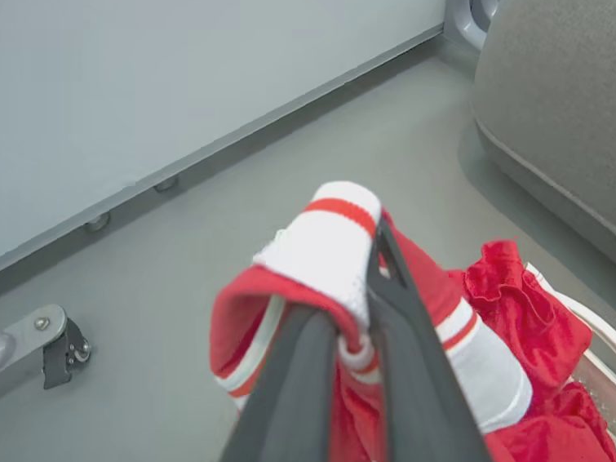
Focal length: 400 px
**Question:** The surface at (516, 53) and the surface at (420, 124): which one is nearer to the camera?
**Answer:** surface at (516, 53)

**Question:** The surface at (402, 119) and the surface at (527, 349): which one is nearer to the camera?
**Answer:** surface at (527, 349)

**Question:** The surface at (349, 66) and the surface at (583, 184): which one is nearer to the camera?
**Answer:** surface at (583, 184)

**Question:** Judging from the image, how far is the surface at (527, 349) from the surface at (349, 66)? Answer in millimeters. Digits only.
**Answer:** 491

**Question:** How far does the surface at (73, 251) lie from the point of view of this shot? Answer in millimeters. Digits only.
**Answer:** 604

